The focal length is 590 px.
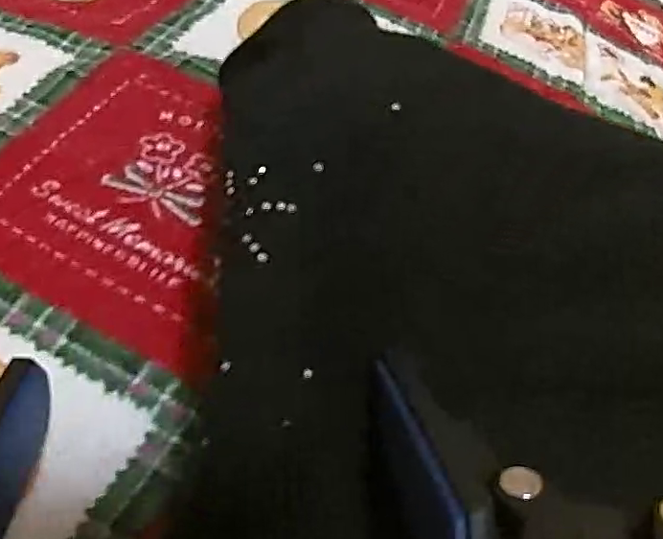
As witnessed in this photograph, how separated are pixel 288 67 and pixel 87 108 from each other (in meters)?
0.071

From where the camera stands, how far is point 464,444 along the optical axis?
9.0 cm

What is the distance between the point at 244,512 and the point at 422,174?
82mm

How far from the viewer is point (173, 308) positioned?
14.1 cm

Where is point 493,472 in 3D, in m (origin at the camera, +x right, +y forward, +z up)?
(0.026, 0.085, -0.031)

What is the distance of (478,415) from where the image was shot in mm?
120

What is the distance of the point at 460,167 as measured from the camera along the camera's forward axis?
0.138m

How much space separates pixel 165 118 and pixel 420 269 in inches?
3.87

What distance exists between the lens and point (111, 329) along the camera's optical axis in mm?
134

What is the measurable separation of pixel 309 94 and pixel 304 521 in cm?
9.6

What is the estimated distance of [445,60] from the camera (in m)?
0.158

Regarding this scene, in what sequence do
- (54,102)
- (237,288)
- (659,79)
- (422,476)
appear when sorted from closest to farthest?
(422,476) < (237,288) < (54,102) < (659,79)

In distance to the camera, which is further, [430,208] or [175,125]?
[175,125]

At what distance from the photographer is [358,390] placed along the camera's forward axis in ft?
0.358

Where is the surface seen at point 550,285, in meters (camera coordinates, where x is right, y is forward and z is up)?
(0.053, 0.135, -0.005)

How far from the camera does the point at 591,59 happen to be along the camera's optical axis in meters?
0.269

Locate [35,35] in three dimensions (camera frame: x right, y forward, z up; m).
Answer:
(-0.107, 0.185, 0.087)

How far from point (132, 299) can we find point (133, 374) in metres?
0.020

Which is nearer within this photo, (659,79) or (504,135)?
(504,135)

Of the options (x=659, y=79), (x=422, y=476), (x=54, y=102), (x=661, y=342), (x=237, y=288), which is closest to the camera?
(x=422, y=476)

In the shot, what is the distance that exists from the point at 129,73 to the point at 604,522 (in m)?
0.186

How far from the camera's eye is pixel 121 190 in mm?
156

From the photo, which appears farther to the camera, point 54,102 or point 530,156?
point 54,102
